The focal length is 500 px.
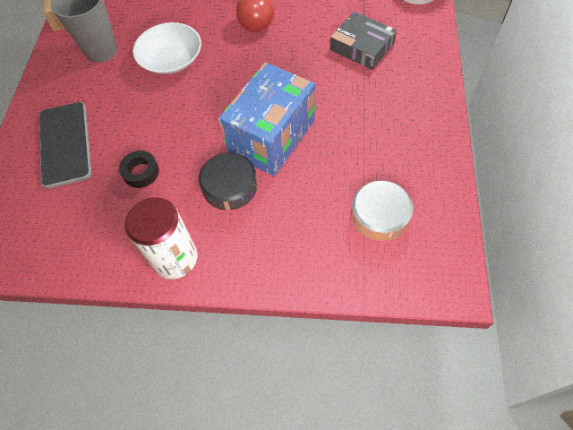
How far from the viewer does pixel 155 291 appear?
687mm

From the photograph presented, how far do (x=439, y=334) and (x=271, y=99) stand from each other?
2.797ft

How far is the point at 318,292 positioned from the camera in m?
0.676

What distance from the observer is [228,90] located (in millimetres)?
852

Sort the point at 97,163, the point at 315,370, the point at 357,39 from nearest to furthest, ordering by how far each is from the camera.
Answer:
the point at 97,163 → the point at 357,39 → the point at 315,370

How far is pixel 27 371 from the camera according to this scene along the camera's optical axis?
129.4 cm

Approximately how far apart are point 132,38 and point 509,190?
94.3cm

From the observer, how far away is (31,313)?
1.369 m

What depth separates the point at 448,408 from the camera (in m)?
1.207

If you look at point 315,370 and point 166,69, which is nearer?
point 166,69

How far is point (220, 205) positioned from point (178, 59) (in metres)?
0.323

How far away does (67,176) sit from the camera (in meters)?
0.775

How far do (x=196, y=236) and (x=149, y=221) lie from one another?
0.429 ft

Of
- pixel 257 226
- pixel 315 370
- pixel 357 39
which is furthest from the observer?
pixel 315 370

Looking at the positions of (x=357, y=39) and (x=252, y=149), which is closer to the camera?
(x=252, y=149)

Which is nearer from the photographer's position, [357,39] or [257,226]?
[257,226]

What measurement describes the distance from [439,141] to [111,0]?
2.257 ft

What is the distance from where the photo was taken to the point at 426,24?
0.906 m

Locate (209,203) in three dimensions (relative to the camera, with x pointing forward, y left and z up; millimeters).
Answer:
(742, 115, 17)

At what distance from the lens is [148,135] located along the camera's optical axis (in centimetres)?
81.5

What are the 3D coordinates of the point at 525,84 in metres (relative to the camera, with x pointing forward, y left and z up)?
(1.174, -0.565, 0.308)

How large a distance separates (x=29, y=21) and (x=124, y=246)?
5.373ft

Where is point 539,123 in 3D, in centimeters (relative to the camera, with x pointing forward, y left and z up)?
(108.5, -55.4, 20.1)
